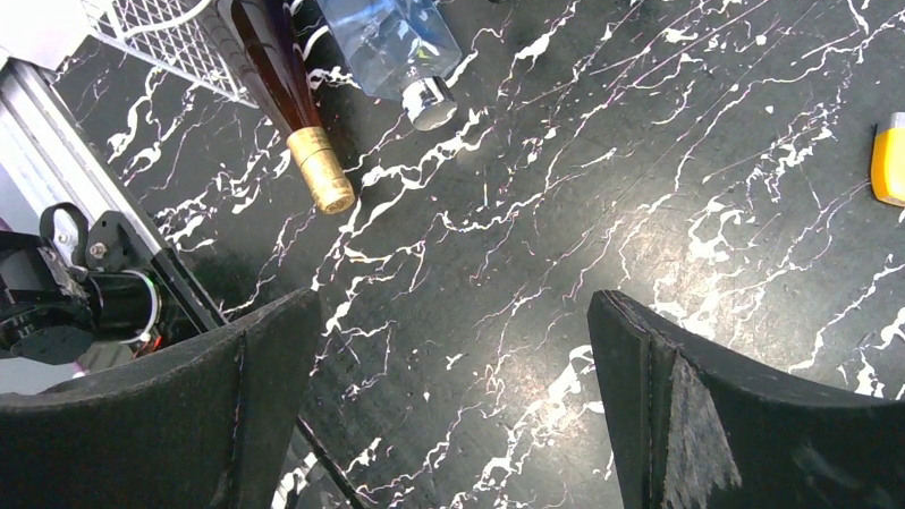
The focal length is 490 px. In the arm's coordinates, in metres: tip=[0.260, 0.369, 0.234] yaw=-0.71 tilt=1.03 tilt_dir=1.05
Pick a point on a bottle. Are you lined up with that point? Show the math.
Bottle: at (386, 22)
Where the gripper would land, going straight down: (555, 302)
Error right in the picture: about -0.097 m
Error up in the picture: about 0.188 m
Picture right, in the arm's axes = (cos(yaw), sin(yaw)) = (cos(-0.71), sin(-0.71)) = (0.758, -0.652)
Picture up, in the arm's axes = (-sin(yaw), cos(yaw)) = (0.652, 0.758)
Move = error right * picture right + error up * picture up = -0.097 * (0.758, -0.652) + 0.188 * (0.652, 0.758) = (0.049, 0.206) m
New position = tip + move = (0.260, 0.369) + (0.049, 0.206) = (0.309, 0.575) m
Length of the move = sqrt(0.049^2 + 0.206^2) = 0.212 m
Lined up (within 0.02 m)? 0.212 >= 0.02, so no
